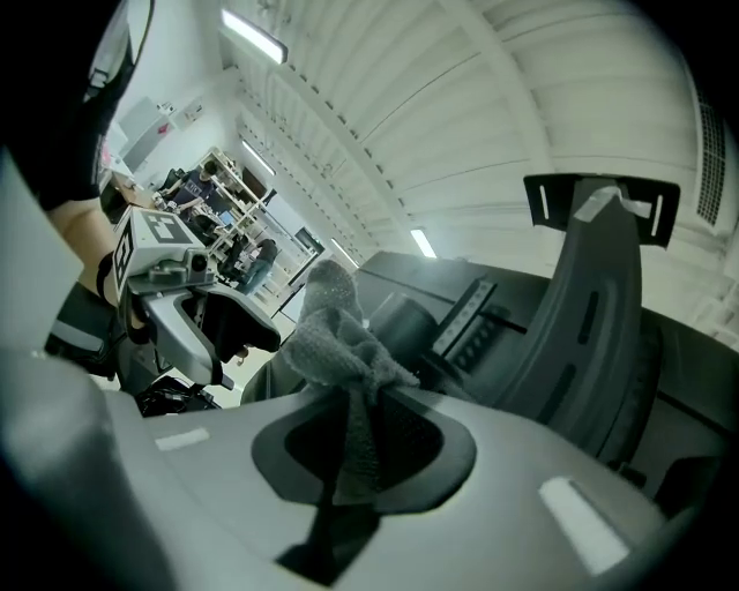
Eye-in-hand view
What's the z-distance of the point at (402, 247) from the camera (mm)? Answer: Roughly 3089 millimeters.
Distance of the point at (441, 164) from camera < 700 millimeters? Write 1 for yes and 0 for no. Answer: 0
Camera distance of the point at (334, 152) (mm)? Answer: About 2122 millimeters.
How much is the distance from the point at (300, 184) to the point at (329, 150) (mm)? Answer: 2242 millimeters
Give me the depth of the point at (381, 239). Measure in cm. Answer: 346.3 centimeters or so.
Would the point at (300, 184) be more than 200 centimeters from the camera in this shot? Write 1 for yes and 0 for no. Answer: 1
